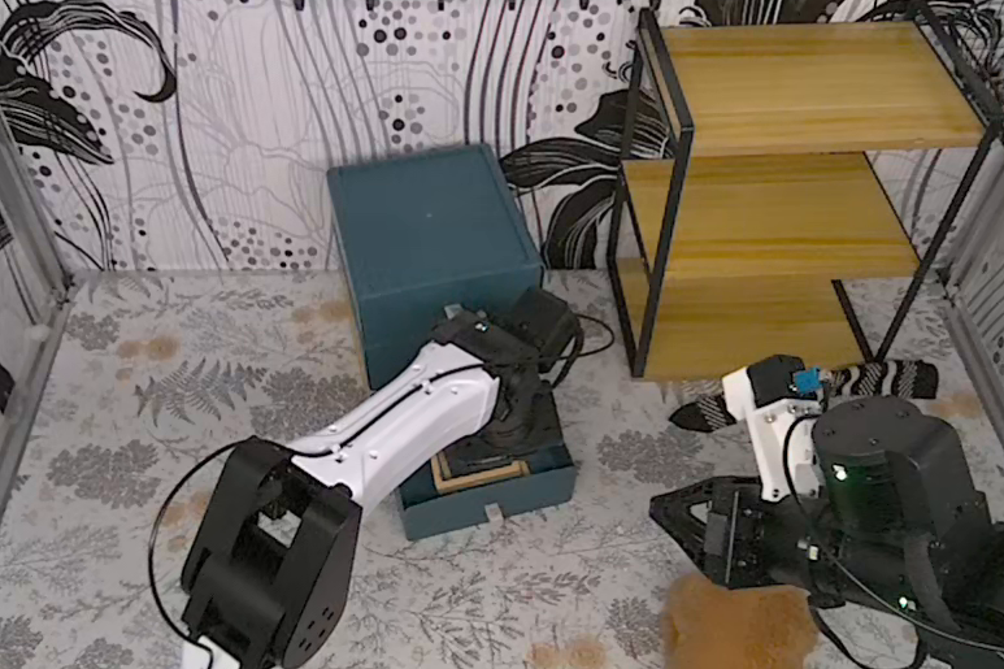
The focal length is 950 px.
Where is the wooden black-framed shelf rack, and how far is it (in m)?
(733, 238), 1.016 m
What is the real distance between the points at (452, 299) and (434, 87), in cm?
27.7
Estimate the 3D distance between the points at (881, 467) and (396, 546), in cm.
59.2
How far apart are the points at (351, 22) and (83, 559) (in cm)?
62.8
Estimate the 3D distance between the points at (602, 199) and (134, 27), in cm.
57.6
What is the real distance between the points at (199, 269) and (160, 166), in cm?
16.6
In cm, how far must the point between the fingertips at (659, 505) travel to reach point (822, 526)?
14.5
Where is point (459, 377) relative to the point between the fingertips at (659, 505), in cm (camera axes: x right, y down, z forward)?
-14.5, -9.3, 0.6
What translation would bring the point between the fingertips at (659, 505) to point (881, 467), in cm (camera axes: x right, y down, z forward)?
7.2, -5.0, -19.9
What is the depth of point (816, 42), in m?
1.013
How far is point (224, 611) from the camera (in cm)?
60.7
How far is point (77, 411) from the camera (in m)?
1.108
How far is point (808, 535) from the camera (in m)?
0.562
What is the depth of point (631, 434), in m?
1.077
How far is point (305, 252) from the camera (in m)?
1.241
